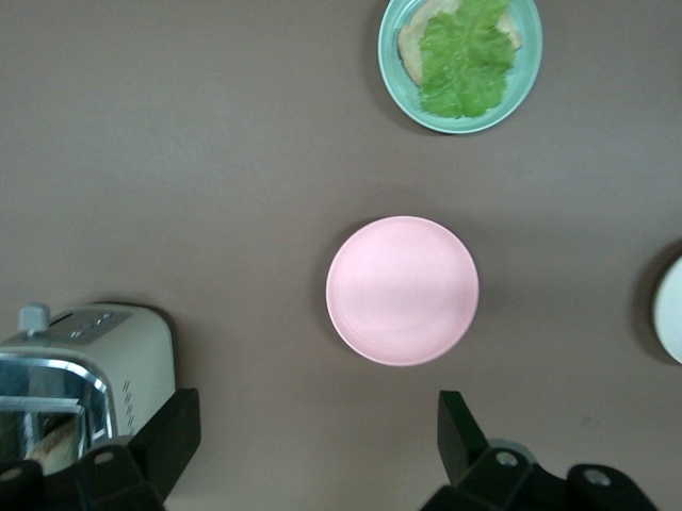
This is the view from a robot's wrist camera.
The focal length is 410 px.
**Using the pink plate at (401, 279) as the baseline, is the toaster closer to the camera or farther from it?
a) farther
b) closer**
b

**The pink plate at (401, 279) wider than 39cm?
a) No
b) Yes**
a

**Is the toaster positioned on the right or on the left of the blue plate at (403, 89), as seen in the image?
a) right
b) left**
b

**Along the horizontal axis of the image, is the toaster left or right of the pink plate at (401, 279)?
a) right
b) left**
b

